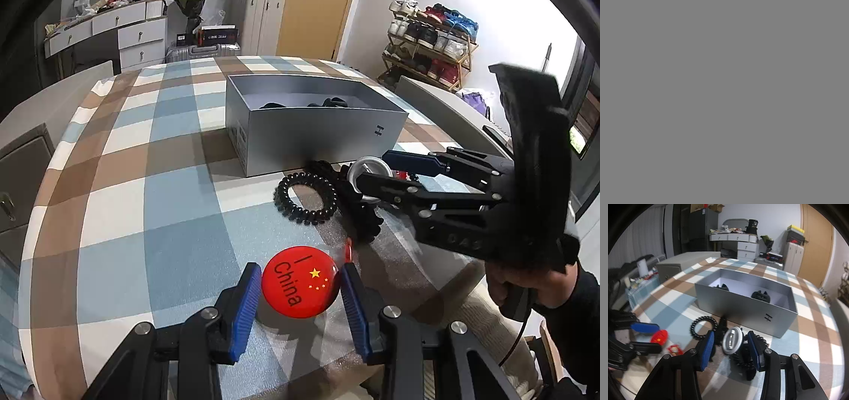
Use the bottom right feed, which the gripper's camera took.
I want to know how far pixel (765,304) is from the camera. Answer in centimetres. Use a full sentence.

Along the camera's viewing axis, pixel (765,304) is 12.4 cm out.

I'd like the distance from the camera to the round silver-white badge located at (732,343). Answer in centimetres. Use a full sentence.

In this image, the depth of the round silver-white badge located at (732,343) is roughly 12.3 cm.

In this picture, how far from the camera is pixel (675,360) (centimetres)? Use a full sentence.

Pixel (675,360) has a depth from the camera of 6.3 cm.

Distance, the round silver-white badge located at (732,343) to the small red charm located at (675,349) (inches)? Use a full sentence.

The distance of the round silver-white badge located at (732,343) from the small red charm located at (675,349) is about 3.3 in.

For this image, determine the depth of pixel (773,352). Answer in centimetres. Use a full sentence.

From the lens, pixel (773,352) is about 6.8 cm away.

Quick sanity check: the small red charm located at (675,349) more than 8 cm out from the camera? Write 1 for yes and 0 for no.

1

